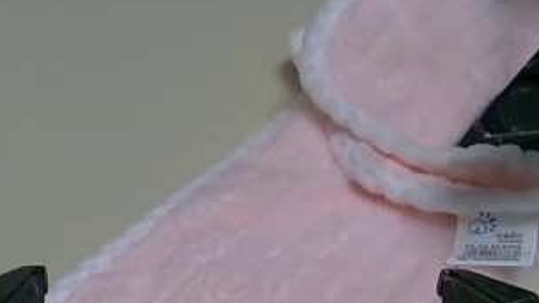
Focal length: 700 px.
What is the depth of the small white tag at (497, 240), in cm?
22.5
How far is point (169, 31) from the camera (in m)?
0.366
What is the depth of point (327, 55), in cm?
28.2
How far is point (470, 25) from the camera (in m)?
0.285
